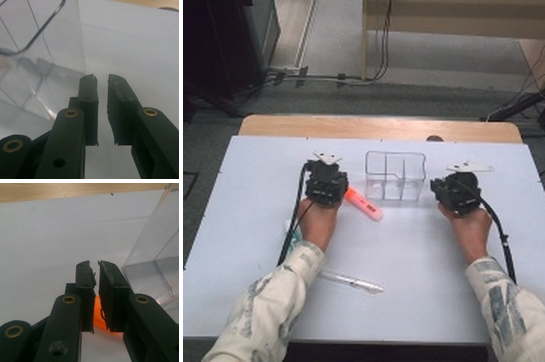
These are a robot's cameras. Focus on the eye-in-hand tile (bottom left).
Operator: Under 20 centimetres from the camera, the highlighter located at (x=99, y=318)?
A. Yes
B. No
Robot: A
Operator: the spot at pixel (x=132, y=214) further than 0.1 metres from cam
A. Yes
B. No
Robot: A
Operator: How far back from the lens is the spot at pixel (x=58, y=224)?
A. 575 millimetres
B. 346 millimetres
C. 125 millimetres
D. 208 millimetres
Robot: D
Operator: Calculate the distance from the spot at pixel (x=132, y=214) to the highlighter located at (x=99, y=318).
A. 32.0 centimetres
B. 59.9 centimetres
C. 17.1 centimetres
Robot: C
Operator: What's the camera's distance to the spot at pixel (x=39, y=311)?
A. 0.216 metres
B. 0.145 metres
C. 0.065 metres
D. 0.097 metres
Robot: B
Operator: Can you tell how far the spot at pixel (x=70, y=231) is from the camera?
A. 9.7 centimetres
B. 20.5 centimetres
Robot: B
